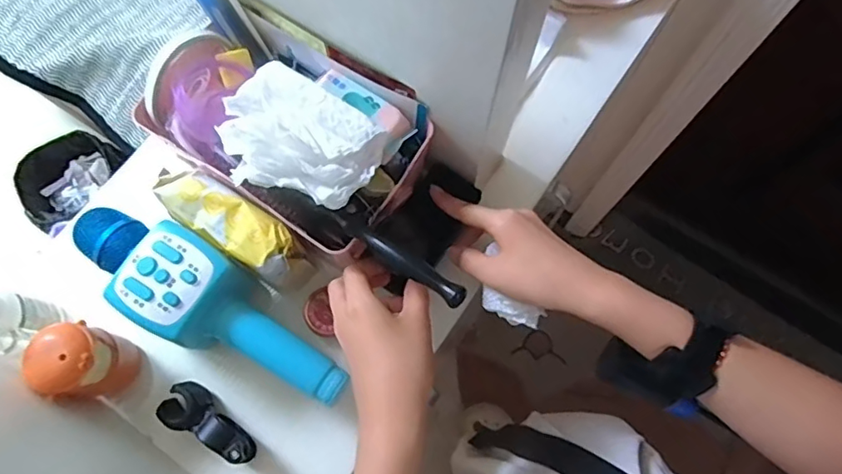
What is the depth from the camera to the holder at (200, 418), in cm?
41.2
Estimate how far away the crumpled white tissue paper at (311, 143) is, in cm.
36.7
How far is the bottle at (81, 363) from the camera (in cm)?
41.1
